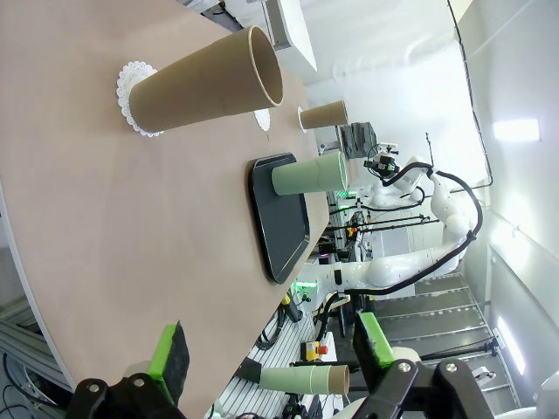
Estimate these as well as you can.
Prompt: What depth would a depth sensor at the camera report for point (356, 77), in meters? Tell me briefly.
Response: 3.26 m from the camera.

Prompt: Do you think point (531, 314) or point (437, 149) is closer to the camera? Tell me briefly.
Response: Closer: point (531, 314)

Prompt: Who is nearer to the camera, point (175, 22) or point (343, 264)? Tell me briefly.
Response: Point (175, 22), I think.

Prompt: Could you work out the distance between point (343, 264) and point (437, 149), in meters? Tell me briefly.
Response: Around 3.02 m, point to point.

